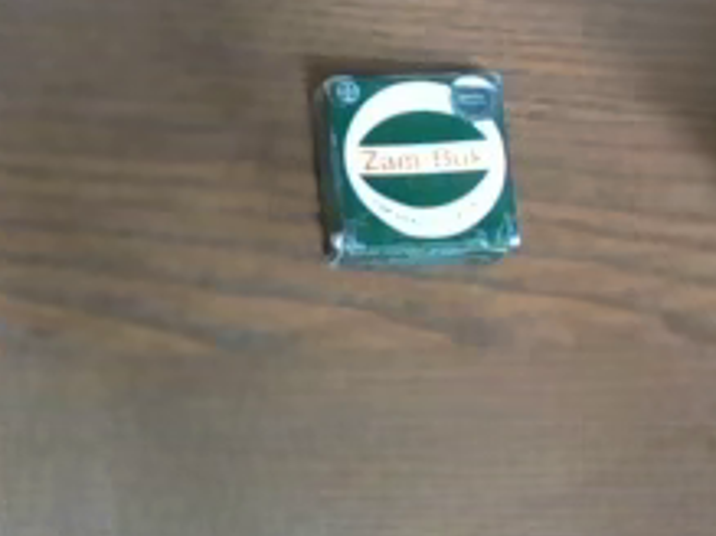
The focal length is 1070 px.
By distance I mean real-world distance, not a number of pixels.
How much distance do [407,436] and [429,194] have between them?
8.4cm

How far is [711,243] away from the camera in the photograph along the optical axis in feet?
1.371

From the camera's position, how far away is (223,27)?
399 millimetres

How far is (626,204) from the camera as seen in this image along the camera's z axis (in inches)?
16.33

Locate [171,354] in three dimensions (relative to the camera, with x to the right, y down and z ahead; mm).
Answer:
(-65, 30, 363)

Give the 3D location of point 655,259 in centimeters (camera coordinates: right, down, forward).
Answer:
(10.8, -0.2, 41.1)

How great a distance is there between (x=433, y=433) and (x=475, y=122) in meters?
0.108

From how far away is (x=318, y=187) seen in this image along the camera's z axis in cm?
39.0

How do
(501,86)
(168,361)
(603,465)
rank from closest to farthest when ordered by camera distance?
(168,361) → (603,465) → (501,86)

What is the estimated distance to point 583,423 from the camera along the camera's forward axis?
1.275 ft

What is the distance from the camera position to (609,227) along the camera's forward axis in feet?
1.347

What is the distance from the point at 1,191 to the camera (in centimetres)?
36.5

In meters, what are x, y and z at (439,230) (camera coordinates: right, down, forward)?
(0.026, -0.012, 0.369)

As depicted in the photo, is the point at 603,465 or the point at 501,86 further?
the point at 501,86

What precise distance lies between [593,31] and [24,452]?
26.6 centimetres

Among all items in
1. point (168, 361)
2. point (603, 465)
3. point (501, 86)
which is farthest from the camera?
point (501, 86)

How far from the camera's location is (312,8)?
40.9cm

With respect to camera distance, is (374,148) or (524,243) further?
(524,243)

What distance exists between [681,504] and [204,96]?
0.740 feet

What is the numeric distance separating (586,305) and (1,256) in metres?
0.211

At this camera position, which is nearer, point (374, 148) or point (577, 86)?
point (374, 148)

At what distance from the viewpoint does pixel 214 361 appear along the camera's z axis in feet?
1.198

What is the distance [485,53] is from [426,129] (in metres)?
0.058
